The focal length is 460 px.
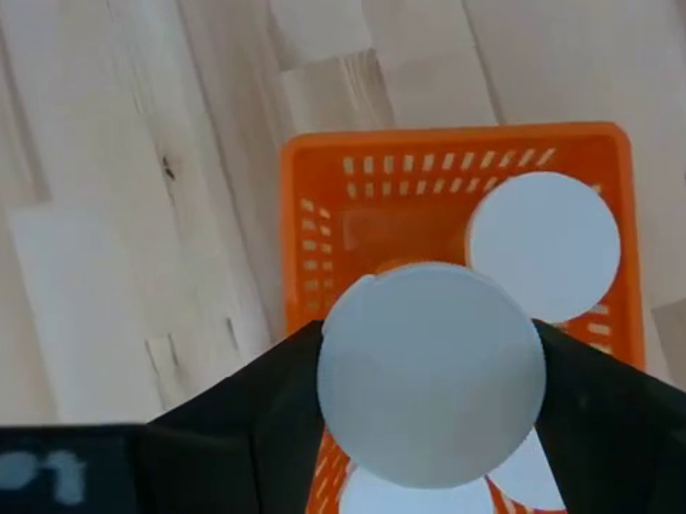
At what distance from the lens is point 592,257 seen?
129 millimetres

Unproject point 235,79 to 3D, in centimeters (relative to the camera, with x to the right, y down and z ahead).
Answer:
(-4.7, -7.9, 21.0)

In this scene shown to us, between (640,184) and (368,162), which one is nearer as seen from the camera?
(368,162)

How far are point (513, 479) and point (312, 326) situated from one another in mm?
79

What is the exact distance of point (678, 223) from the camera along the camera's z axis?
0.193 m

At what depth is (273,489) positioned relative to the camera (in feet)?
0.230

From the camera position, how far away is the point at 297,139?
0.487 feet

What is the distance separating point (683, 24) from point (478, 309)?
20.6cm

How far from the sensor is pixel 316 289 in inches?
6.60

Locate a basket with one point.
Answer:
[333, 481]

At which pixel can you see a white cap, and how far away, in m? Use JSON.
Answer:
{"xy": [430, 374], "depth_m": 0.088}

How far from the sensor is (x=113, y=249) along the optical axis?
0.694 feet

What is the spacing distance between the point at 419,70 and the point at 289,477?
0.590 ft

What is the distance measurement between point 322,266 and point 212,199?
0.066 meters

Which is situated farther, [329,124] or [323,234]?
[329,124]

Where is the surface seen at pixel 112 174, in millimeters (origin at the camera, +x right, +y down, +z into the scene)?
(-101, -36, 213)

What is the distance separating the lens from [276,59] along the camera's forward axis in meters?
0.209

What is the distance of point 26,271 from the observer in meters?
0.214

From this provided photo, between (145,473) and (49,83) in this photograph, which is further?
(49,83)
